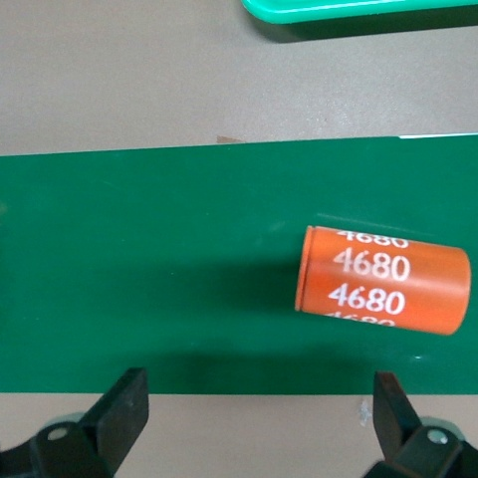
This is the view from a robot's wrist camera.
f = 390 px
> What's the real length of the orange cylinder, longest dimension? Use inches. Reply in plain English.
The maximum extent of the orange cylinder is roughly 3.1 inches.
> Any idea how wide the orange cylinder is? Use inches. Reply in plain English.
From the image, the width of the orange cylinder is estimated at 1.6 inches.
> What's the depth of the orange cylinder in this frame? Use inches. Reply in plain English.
The range from the camera to the orange cylinder is 6.9 inches.
